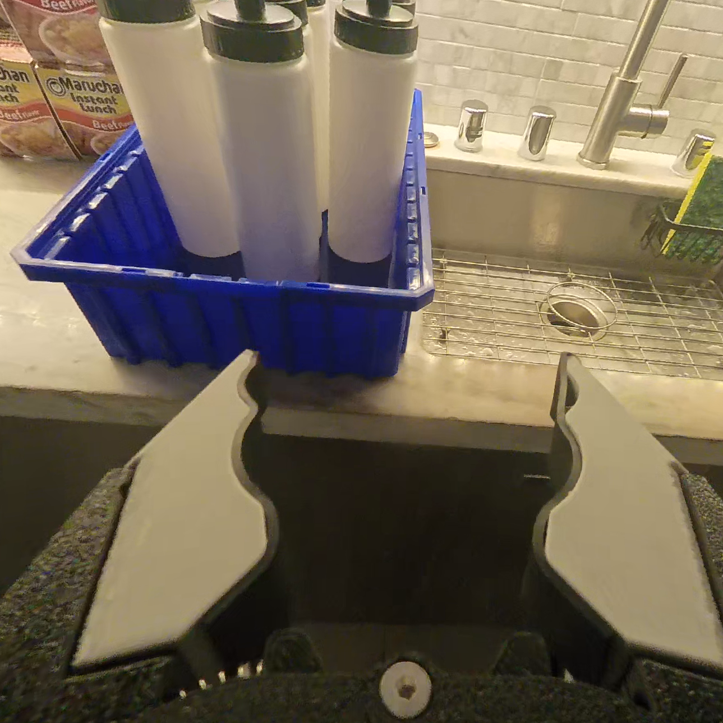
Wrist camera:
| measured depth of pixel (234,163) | 373 millimeters |
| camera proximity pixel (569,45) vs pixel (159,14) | pixel (159,14) |
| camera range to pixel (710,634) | 53 millimeters |
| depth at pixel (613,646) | 55 millimeters |
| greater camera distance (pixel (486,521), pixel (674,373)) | pixel (674,373) |
